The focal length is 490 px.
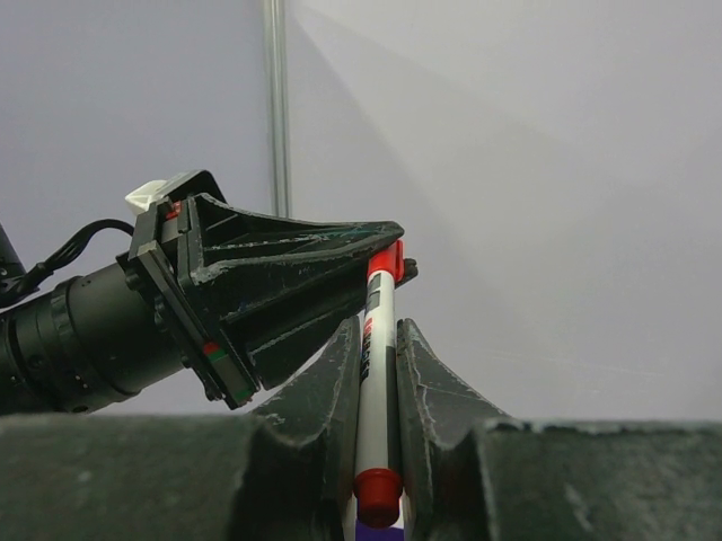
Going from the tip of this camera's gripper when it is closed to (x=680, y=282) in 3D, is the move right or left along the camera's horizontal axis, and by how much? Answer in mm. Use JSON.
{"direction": "right", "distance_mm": 436}

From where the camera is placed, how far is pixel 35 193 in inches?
25.90

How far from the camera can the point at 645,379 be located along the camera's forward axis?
68.4cm

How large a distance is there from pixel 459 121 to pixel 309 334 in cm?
69.3

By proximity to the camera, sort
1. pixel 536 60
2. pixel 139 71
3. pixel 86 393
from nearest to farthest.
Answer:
pixel 86 393, pixel 536 60, pixel 139 71

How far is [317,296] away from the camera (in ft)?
0.65

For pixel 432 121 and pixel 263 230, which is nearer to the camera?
pixel 263 230

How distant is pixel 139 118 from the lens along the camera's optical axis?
779 millimetres

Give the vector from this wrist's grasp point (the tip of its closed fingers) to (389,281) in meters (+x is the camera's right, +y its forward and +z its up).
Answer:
(0.005, 0.031, 0.013)

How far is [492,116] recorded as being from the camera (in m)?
0.78

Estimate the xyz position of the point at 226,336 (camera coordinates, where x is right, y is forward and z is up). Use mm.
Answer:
(-51, 188, -25)

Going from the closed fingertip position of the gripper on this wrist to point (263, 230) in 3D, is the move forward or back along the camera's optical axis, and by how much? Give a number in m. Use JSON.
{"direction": "forward", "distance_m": 0.079}

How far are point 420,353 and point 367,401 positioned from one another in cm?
1.7

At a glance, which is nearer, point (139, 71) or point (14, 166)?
point (14, 166)

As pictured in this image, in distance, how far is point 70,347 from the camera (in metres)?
0.20

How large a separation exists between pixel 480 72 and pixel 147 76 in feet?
1.75

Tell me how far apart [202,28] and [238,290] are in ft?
2.78

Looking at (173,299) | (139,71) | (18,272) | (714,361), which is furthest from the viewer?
(139,71)

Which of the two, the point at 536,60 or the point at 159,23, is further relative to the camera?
the point at 159,23

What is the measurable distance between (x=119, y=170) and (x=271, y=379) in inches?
26.23

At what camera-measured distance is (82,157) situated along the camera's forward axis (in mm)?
709

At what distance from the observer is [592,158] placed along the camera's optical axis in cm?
69.6

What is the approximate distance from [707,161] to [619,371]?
31.5 centimetres

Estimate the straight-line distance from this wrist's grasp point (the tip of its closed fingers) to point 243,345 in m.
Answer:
0.07

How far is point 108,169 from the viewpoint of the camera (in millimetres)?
738

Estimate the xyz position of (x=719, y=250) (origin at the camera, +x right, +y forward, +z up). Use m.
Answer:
(0.475, 0.619, 0.026)

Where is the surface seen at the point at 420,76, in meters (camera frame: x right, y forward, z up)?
(0.104, 0.840, 0.337)
